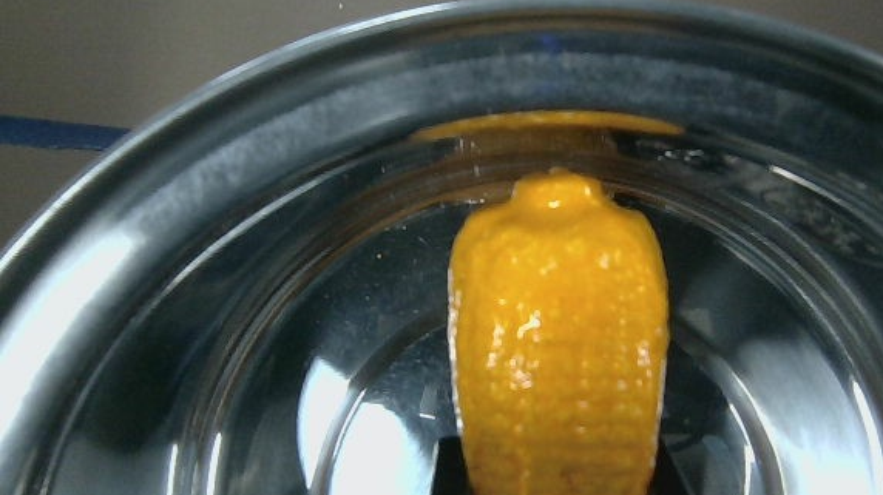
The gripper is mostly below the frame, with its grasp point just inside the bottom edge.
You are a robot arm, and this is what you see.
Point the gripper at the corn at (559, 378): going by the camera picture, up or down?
up
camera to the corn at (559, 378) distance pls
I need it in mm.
131 millimetres
